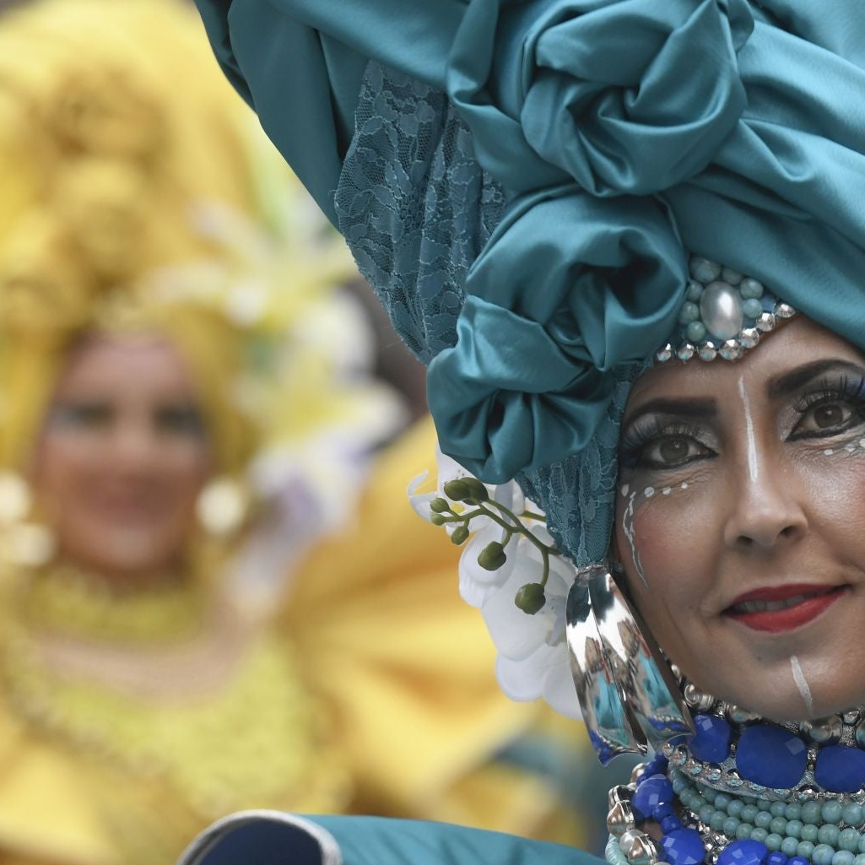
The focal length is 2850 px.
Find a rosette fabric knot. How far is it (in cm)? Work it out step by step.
Position in the image: (555, 327)
Edge pixels: (464, 467), (642, 198)
Size in the image = sqrt((642 - 464)^2 + (467 - 198)^2) = 323 px
Physical size: about 12.7 cm
Depth = focal length * physical size / size in the image = 2850 * 12.7 / 323 = 112.1 cm
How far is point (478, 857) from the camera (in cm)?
109.4
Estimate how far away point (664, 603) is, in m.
1.174
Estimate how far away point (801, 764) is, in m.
1.177
